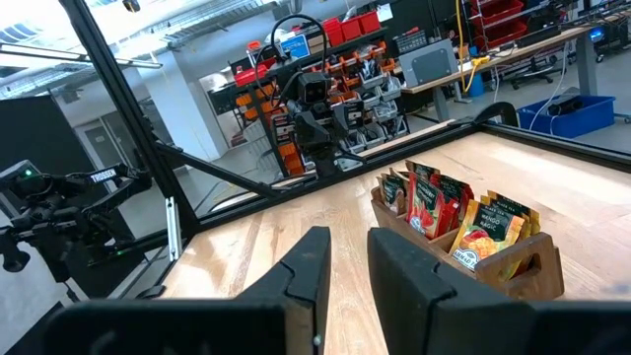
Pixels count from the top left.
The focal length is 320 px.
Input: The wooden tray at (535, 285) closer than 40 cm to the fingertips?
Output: Yes.
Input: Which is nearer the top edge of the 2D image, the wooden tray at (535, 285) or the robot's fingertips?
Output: The robot's fingertips.
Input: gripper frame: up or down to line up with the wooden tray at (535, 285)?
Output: Down.
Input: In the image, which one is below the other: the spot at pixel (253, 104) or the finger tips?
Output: The finger tips.
